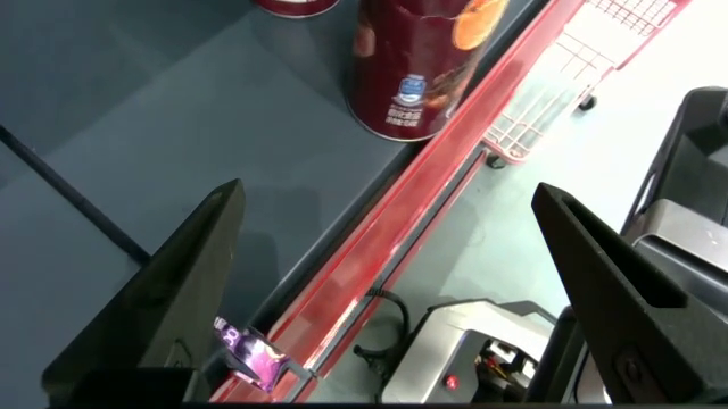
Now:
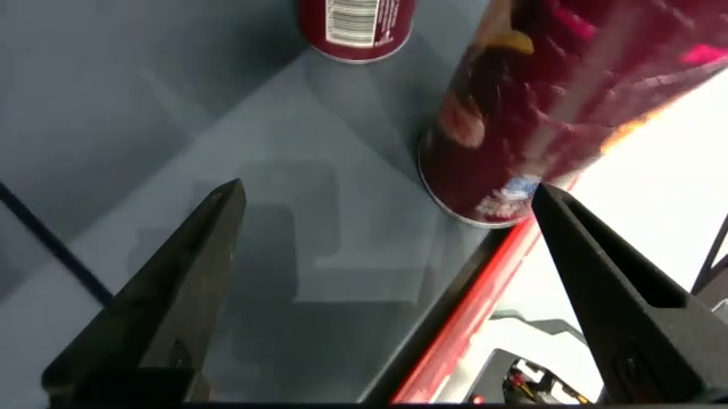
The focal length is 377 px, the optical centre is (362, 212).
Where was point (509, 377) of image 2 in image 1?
[482, 360]
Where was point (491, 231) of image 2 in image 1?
[406, 146]
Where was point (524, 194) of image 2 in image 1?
[418, 98]
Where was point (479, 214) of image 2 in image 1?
[391, 127]
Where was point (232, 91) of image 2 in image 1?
[188, 41]
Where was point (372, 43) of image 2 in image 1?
[308, 0]
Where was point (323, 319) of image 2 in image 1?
[262, 211]
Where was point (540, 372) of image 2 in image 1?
[512, 352]
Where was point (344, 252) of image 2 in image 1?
[281, 161]
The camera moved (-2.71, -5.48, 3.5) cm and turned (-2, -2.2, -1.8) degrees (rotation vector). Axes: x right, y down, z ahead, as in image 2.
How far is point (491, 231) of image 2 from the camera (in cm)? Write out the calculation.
Match in image 1: (406, 146)
Lens distortion: small
Corrected for the turn = (406, 146) rotated by (2, 2.2, 1.8) degrees = (423, 134)
Shift in y = 134 - 231 = -97 px
Pixels from centre = 134 - 212 = -78 px
Depth = (focal length * move down - pixels from centre * move ahead) / shift = (377 * (-5.48) - (-78) * 3.5) / (-97) = (-2065.96 - (-273)) / (-97) = -1792.96 / (-97) = 18.5 cm
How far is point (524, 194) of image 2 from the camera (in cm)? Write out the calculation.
Match in image 1: (418, 98)
Lens distortion: small
Corrected for the turn = (418, 98) rotated by (2, 2.2, 1.8) degrees = (437, 85)
Shift in y = 85 - 194 = -109 px
Pixels from centre = 85 - 212 = -127 px
Depth = (focal length * move down - pixels from centre * move ahead) / shift = (377 * (-5.48) - (-127) * 3.5) / (-109) = (-2065.96 - (-444.5)) / (-109) = -1621.46 / (-109) = 14.9 cm
